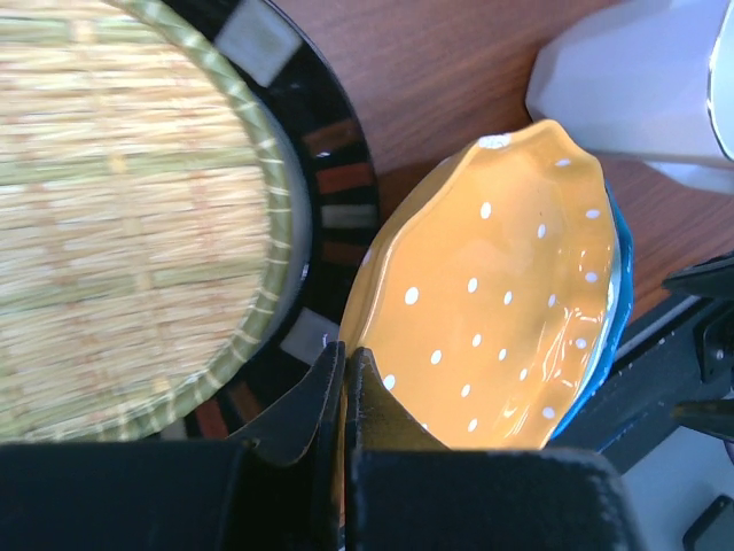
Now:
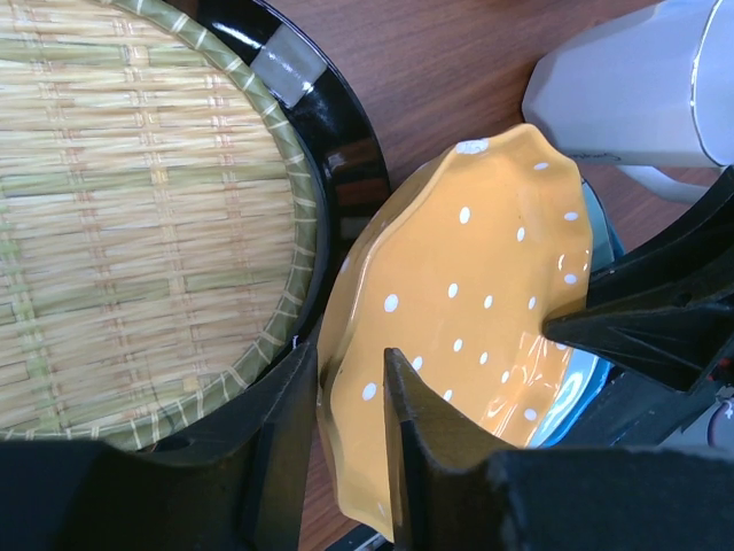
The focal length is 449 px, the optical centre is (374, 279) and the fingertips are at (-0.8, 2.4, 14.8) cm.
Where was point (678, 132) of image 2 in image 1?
[694, 134]
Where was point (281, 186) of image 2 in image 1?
[251, 173]
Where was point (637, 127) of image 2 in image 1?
[649, 127]
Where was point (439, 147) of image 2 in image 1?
[431, 128]
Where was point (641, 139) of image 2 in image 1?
[654, 139]
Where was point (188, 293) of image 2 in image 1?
[155, 289]
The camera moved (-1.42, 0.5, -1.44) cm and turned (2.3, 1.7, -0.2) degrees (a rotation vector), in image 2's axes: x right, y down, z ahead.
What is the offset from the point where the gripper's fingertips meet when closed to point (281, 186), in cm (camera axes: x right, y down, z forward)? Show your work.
Match in image 1: (251, 173)
Lens distortion: small
Corrected for the turn = (251, 173) rotated by (-2.3, -1.7, 0.2) degrees = (238, 191)
Disparity in x = 238 - 281 = -43 px
Pixels from centre = 238 - 374 = -136 px
Depth = (focal length * move right - pixels from centre * move ahead) / disparity = (449 * (-1.42) - (-136) * (-1.44)) / (-43) = (-637.58 - 195.84) / (-43) = -833.42 / (-43) = 19.4 cm
Right of the camera = (x - centre x) * depth / focal length = (281 - 374) * 19.4 / 449 = -4.0 cm
Down from the camera = (y - centre y) * depth / focal length = (186 - 279) * 19.4 / 449 = -4.0 cm
Offset = (right, down, depth) - fingertips = (-4.0, -4.0, 19.4) - (-0.8, 2.4, 14.8) = (-3.2, -6.4, 4.6) cm
Between the fingers? no
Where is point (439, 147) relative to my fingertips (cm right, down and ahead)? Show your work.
Match in image 1: (431, 128)
Lens distortion: small
Corrected for the turn = (431, 128) rotated by (-2.3, -1.7, 0.2) degrees = (417, 148)
Disparity in x = 417 - 439 = -22 px
Pixels from centre = 417 - 374 = 43 px
Depth = (focal length * move right - pixels from centre * move ahead) / disparity = (449 * (-1.42) - 43 * (-1.44)) / (-22) = (-637.58 - (-61.92)) / (-22) = -575.66 / (-22) = 26.2 cm
Right of the camera = (x - centre x) * depth / focal length = (439 - 374) * 26.2 / 449 = 3.8 cm
Down from the camera = (y - centre y) * depth / focal length = (147 - 279) * 26.2 / 449 = -7.7 cm
Offset = (right, down, depth) - fingertips = (3.8, -7.7, 26.2) - (-0.8, 2.4, 14.8) = (4.6, -10.1, 11.4) cm
Between the fingers? no
